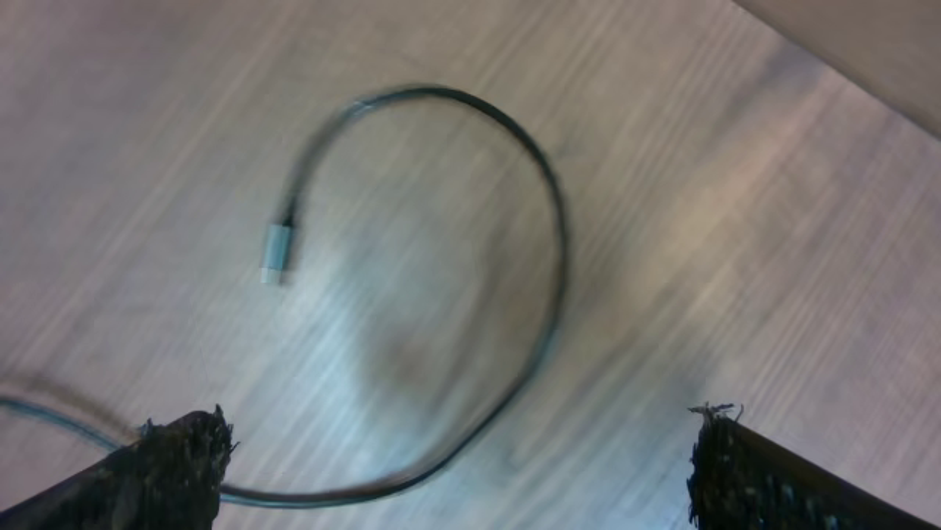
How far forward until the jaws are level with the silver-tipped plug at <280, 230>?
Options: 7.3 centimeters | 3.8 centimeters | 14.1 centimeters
14.1 centimeters
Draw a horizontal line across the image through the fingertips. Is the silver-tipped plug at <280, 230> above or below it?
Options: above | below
above
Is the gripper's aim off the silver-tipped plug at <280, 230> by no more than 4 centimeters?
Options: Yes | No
No
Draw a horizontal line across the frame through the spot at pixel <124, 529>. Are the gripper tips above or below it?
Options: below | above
above
